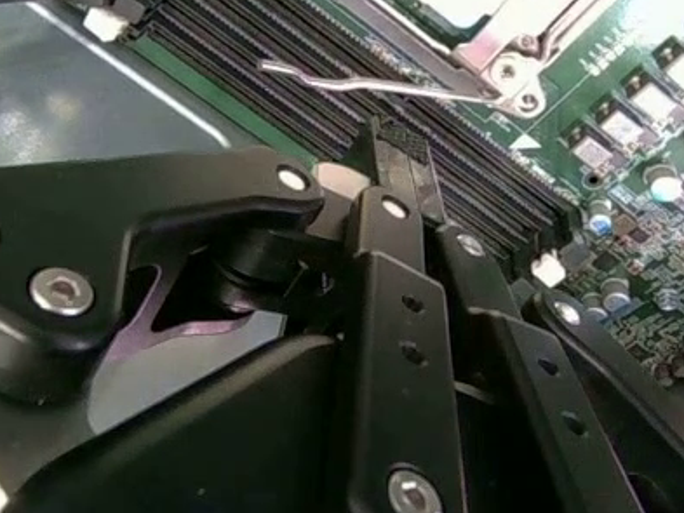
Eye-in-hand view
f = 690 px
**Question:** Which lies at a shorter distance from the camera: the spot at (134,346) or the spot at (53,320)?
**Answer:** spot at (53,320)

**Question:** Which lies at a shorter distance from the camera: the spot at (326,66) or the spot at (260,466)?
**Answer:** spot at (260,466)

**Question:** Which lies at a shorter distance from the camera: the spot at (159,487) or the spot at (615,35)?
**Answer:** spot at (159,487)

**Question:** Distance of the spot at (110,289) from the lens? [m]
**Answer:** 0.076

